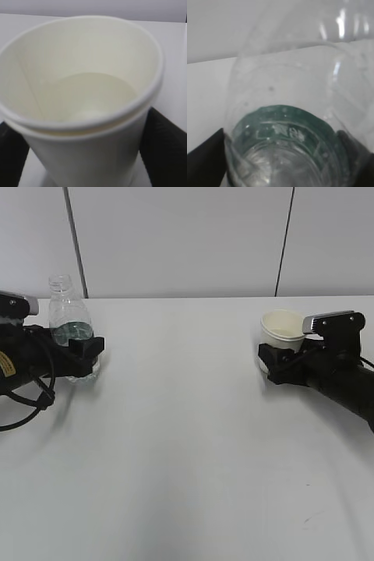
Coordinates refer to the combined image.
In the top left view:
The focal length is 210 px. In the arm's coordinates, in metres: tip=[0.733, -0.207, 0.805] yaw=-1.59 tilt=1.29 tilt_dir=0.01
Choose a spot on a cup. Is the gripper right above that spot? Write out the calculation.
Cup: at (77, 88)
Going straight down, the gripper lands at: (89, 156)
Offset right in the image: about -0.003 m
Offset up in the image: about 0.022 m
Image right, in the arm's axes = (cos(yaw), sin(yaw)) = (cos(-1.59), sin(-1.59)) = (-0.019, -1.000)
Image up, in the arm's axes = (-sin(yaw), cos(yaw)) = (1.000, -0.019)
Move = offset right * image right + offset up * image up = -0.003 * (-0.019, -1.000) + 0.022 * (1.000, -0.019) = (0.022, 0.003) m
Goal = tip + move = (0.733, -0.207) + (0.022, 0.003) = (0.755, -0.204) m
Distance to move = sqrt(0.022^2 + 0.003^2) = 0.022 m
Lined up (within 0.02 m)? 0.022 >= 0.02, so no
